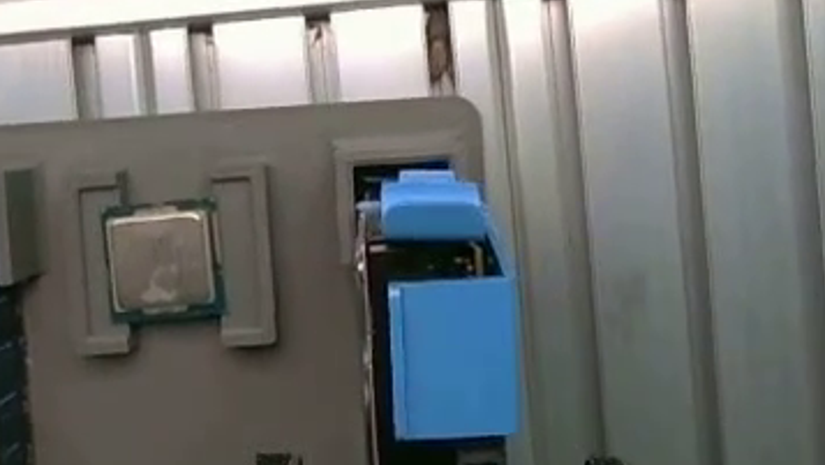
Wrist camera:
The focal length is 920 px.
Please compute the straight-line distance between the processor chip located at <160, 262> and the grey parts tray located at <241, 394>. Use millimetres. Approximately 53 mm.
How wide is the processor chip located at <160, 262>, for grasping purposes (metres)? Looks like 0.036 m.
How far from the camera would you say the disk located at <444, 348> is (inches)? That's 5.9 in.
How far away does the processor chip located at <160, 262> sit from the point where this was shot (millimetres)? 290 mm, roughly.
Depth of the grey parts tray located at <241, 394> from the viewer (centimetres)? 30.2 cm, roughly.
